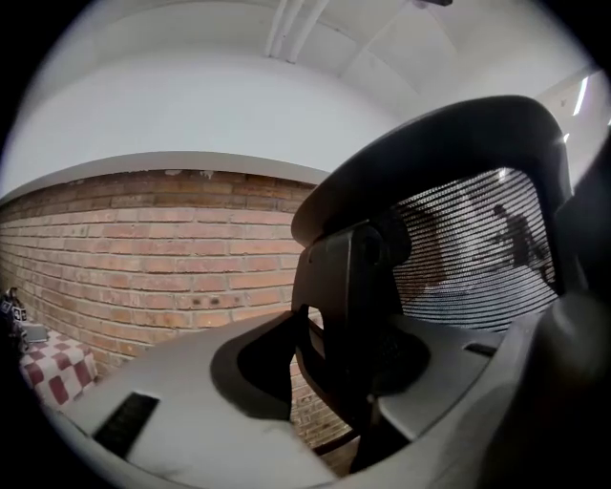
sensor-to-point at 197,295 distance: 364 millimeters.
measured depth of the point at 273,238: 519 millimeters.
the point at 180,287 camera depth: 346 millimeters.
